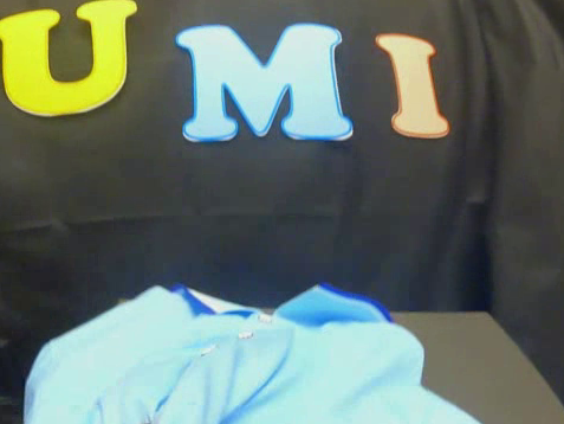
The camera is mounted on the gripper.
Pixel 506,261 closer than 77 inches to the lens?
Yes

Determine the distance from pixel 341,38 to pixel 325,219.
Roughly 18.8 inches

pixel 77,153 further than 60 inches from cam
No

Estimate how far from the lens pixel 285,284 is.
Roughly 35.4 inches

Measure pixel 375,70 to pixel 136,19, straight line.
Roughly 20.8 inches

